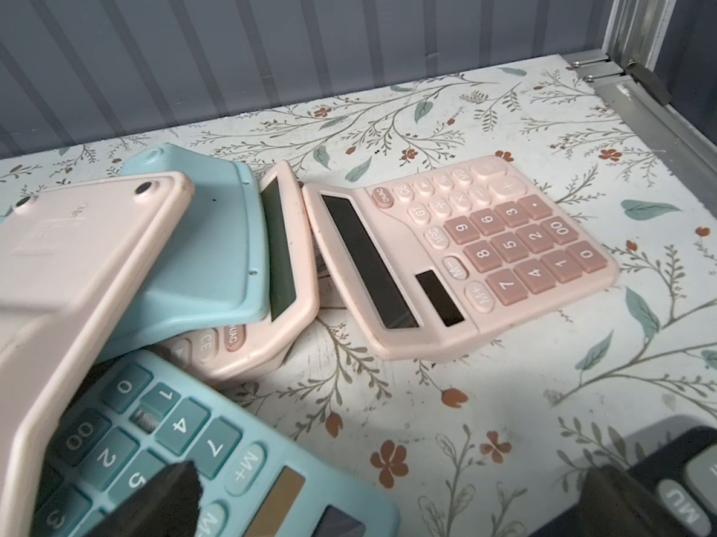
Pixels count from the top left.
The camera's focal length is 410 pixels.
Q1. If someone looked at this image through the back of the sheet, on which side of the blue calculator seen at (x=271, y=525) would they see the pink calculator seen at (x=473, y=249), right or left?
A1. left

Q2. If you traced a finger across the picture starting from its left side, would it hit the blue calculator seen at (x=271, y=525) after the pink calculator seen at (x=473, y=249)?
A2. no

